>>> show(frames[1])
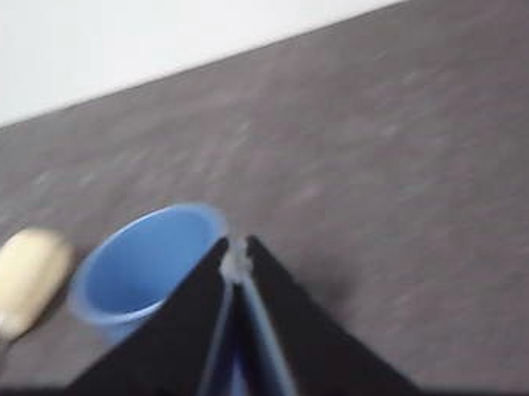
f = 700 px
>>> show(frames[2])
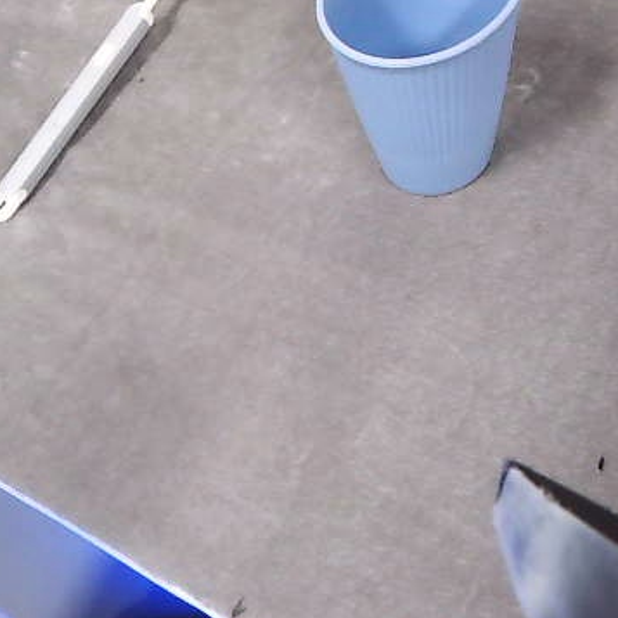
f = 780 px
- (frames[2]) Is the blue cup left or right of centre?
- right
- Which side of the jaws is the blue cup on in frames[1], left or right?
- left
